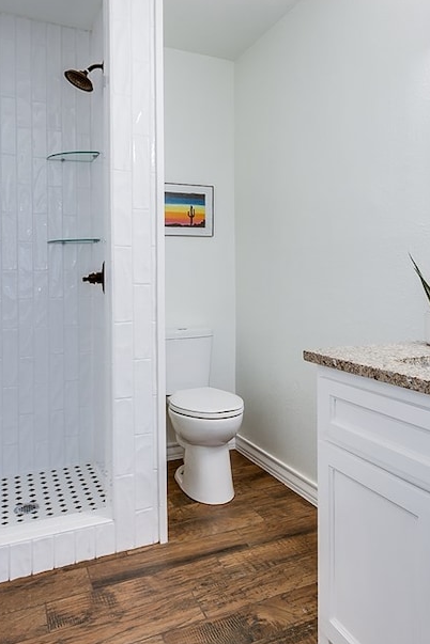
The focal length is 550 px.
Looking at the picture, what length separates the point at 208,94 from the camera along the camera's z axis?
3.14m

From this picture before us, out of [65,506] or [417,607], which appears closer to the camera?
[417,607]

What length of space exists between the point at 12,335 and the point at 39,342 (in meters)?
0.14

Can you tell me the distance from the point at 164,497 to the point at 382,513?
1147mm

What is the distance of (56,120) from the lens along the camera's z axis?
110 inches

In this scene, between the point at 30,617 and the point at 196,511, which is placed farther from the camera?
the point at 196,511

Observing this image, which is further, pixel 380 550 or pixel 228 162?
pixel 228 162

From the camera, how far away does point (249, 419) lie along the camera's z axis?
3.22 meters

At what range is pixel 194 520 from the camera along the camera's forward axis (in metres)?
2.46

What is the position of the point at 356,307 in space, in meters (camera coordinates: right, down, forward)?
(0.58, -0.07, 2.22)

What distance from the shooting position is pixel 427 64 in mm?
1758

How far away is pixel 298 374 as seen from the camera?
8.80 ft

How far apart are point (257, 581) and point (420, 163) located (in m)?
1.55

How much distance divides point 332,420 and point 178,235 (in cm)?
189

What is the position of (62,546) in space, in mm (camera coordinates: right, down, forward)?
(-556, 812, 2130)

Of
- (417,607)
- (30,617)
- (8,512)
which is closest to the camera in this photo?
(417,607)

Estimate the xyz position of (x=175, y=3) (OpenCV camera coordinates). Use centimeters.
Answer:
(-19, -155, 251)

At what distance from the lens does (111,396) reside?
7.14ft

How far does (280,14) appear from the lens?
102 inches

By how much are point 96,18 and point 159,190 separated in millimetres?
1171

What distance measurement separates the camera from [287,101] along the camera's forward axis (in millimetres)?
2625

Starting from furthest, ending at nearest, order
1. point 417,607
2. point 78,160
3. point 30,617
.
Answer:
1. point 78,160
2. point 30,617
3. point 417,607

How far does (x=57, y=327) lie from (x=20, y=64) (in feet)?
4.45
